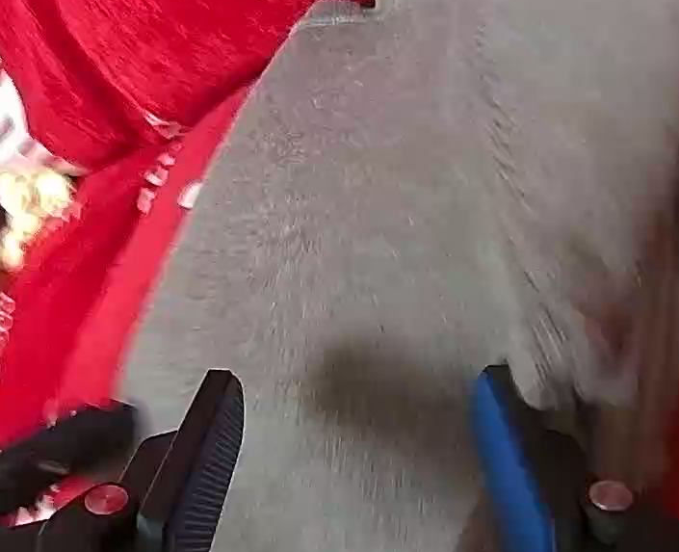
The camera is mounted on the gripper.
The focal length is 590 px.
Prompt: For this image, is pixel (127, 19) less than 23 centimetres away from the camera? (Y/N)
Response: N

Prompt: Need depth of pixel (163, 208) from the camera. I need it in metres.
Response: 0.458

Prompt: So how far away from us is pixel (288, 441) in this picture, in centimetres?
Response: 16.7

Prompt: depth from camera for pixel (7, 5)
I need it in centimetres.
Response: 48.5

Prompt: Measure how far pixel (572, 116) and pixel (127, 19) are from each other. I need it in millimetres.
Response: 357

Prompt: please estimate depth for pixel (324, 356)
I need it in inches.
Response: 6.8

